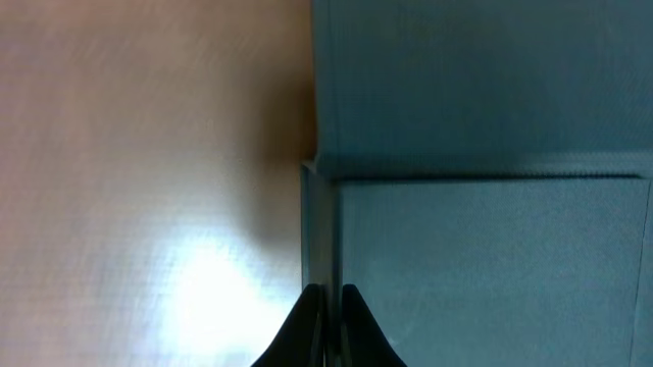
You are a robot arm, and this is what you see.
[INFO] lens-to-pixel 222,315 distance (cm): 14.9
[INFO] range to pixel 12,165 (cm): 13.0
[INFO] further back: pixel 495,214 or pixel 132,101: pixel 495,214
[INFO] pixel 46,275 distance to camera (cm): 13.7
[INFO] pixel 404,192 depth value (cm): 15.1
[INFO] distance camera to pixel 271,193 (cm): 14.5
